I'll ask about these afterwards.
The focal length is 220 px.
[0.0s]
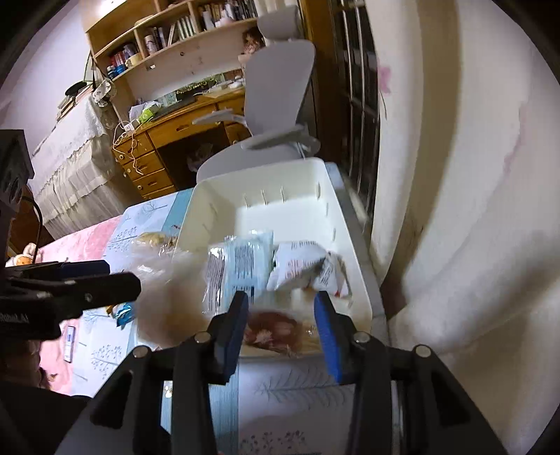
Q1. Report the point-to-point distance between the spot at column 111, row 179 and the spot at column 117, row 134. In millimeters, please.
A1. 345

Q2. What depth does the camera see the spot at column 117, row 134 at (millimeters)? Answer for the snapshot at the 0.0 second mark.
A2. 1083

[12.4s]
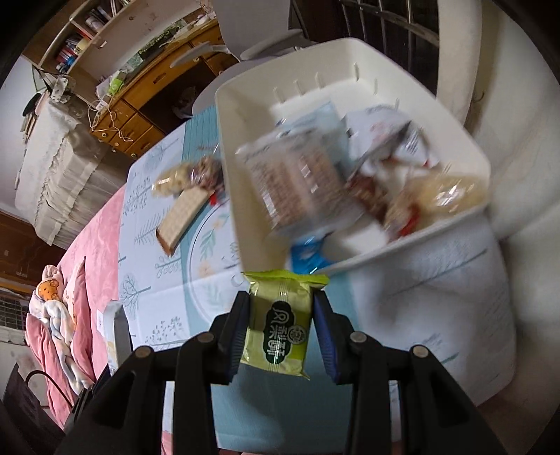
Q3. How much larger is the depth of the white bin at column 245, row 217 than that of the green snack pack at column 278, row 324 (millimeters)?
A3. 84

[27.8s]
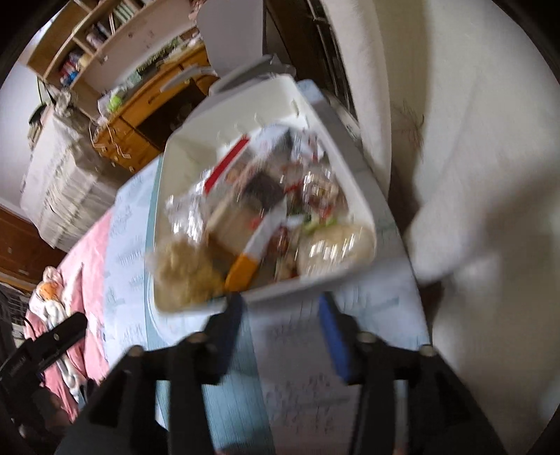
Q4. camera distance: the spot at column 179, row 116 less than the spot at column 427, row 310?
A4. No

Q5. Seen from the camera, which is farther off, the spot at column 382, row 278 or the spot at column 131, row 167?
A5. spot at column 131, row 167

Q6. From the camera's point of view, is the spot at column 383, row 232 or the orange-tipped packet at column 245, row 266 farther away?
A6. spot at column 383, row 232

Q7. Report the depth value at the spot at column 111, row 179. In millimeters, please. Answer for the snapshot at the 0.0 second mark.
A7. 1164

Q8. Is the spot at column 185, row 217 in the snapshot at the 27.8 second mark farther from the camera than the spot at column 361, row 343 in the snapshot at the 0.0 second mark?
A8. Yes

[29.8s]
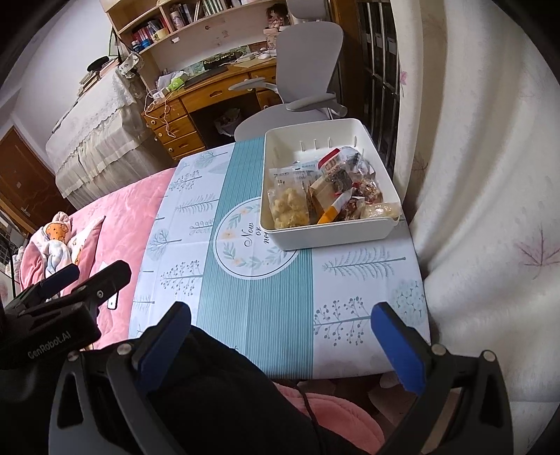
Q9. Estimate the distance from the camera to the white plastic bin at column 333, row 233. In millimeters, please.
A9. 360

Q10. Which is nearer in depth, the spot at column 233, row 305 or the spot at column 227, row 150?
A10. spot at column 233, row 305

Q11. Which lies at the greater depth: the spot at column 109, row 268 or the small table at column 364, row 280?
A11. small table at column 364, row 280

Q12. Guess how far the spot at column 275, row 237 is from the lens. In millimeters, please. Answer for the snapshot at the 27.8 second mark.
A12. 219

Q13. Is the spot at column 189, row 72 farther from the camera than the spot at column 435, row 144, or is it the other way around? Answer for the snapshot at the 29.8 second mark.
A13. spot at column 189, row 72

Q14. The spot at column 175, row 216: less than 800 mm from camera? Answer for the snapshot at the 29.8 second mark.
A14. Yes

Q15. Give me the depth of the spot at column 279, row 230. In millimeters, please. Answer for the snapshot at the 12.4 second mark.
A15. 193

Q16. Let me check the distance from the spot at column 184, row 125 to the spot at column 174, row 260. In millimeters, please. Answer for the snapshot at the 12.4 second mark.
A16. 334

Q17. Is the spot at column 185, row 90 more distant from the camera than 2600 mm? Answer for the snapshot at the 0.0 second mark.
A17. No

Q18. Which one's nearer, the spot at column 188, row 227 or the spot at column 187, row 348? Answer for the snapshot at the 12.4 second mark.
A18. spot at column 187, row 348

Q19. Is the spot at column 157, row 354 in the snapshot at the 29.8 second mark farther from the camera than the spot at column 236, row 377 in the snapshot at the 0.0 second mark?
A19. No

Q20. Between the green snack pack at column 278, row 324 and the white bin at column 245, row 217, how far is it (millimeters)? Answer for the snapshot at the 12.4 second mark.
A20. 113

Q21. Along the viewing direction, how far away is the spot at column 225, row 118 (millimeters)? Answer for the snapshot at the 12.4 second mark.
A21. 250

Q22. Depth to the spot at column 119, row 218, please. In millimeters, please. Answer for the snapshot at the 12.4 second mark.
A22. 632

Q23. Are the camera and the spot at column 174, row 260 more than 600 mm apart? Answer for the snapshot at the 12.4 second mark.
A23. No

